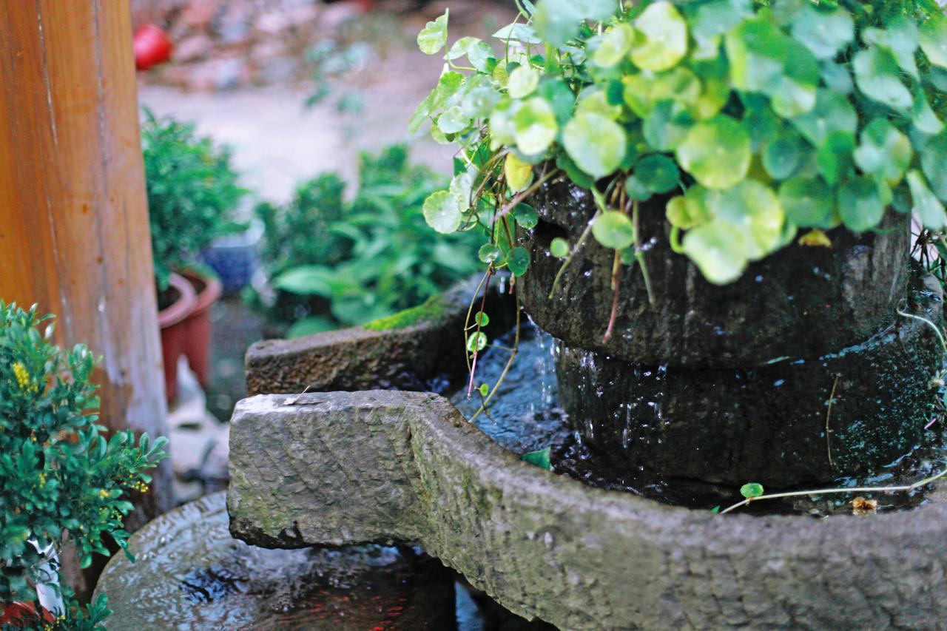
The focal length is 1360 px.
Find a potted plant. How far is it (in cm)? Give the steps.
Position in the image: (183, 235)
Opposite edges: (172, 400), (183, 124)
Size in the image = √((183 − 172)² + (400 − 124)²) = 276 px
Physical size ≈ 43.7 cm
Distance = focal length × physical size / size in the image = 1360 × 43.7 / 276 = 215.3 cm
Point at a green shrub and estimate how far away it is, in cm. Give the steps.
Position in the image: (359, 247)
Opposite edges: (270, 277), (465, 234)
Size in the image = √((465 − 270)² + (277 − 234)²) = 200 px
Physical size ≈ 31.6 cm
Distance = focal length × physical size / size in the image = 1360 × 31.6 / 200 = 214.9 cm
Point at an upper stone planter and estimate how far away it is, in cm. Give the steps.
Position in the image: (706, 310)
Opposite edges: (521, 282), (902, 299)
Size in the image = √((902 − 521)² + (299 − 282)²) = 381 px
Physical size ≈ 36.4 cm
Distance = focal length × physical size / size in the image = 1360 × 36.4 / 381 = 129.9 cm
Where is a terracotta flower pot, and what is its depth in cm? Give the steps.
Position in the image: (175, 329)
Opposite edges: (168, 401), (181, 276)
Size in the image = √((181 − 168)² + (401 − 276)²) = 126 px
Physical size ≈ 19.8 cm
Distance = focal length × physical size / size in the image = 1360 × 19.8 / 126 = 213.7 cm
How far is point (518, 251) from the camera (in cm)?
136.7
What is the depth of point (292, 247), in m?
2.292
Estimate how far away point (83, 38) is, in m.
1.527
